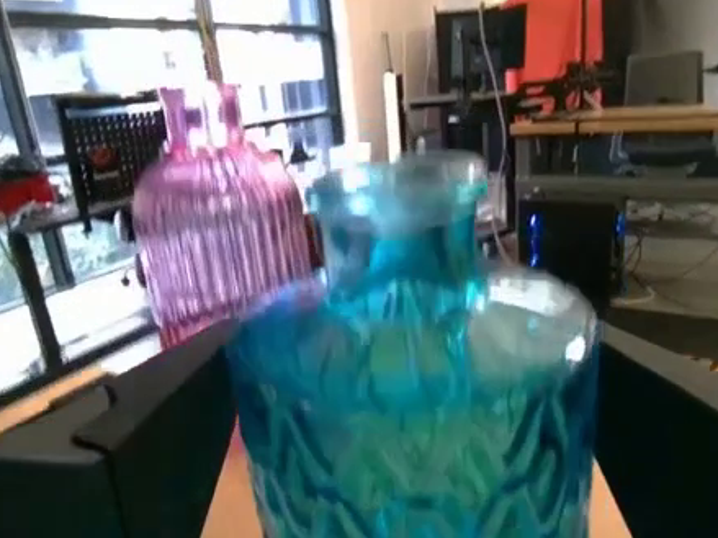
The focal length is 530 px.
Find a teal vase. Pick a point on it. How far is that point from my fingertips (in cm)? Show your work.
Where the fingertips would meet: at (405, 338), depth ~ 10.9 cm
Teal vase: at (409, 380), depth ~ 6.9 cm
Forward = object depth - fingertip depth = 6.9 - 10.9 = -4.0 cm
Right of the fingertips ~ -0.3 cm
Down from the fingertips ~ -0.1 cm
Distance = sqrt(forward**2 + right**2 + down**2) = sqrt((-4.0)**2 + (-0.3)**2 + (-0.1)**2) = 4.0 cm
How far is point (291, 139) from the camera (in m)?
4.366
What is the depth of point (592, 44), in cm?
342.6
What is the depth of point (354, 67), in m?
4.448
